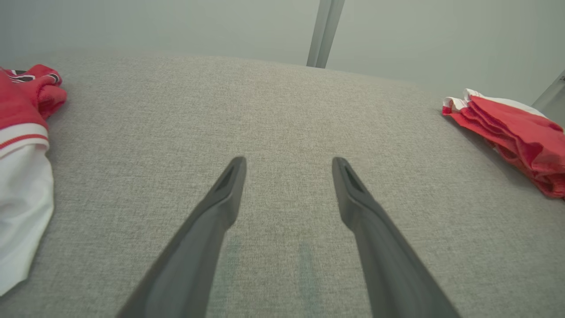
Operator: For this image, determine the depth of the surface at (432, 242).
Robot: 16.1 cm.
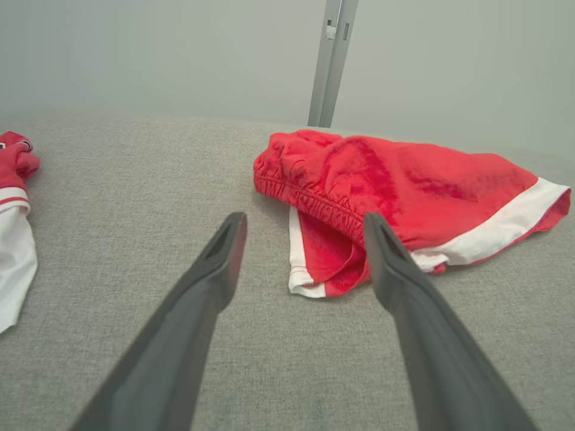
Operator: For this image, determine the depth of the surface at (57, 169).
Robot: 28.7 cm.
